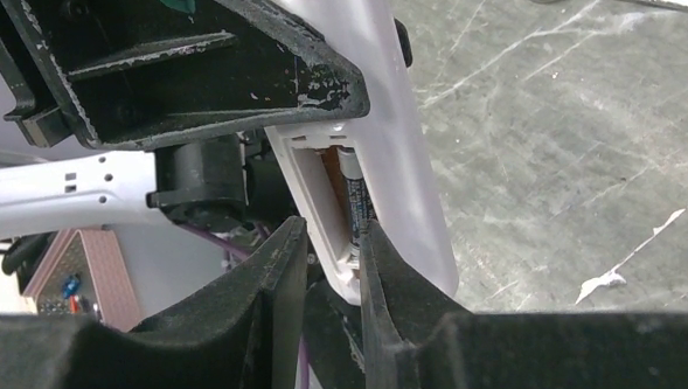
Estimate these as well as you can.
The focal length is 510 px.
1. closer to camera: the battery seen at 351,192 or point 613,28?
The battery seen at 351,192
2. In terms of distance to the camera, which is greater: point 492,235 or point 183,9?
Point 492,235
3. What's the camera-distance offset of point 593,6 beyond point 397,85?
0.224 metres
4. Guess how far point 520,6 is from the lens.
0.391 metres
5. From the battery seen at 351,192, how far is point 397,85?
0.040 metres
